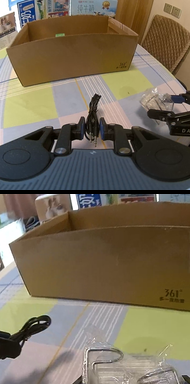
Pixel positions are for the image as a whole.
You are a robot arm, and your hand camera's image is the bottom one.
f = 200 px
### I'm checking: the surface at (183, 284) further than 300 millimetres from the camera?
No

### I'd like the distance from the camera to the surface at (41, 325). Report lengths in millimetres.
232 millimetres

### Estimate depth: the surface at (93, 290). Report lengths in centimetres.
33.7 centimetres

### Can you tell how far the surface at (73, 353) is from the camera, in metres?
0.259 metres

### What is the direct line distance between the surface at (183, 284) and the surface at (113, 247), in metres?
0.107 metres

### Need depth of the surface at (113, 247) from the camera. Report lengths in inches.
10.8 inches

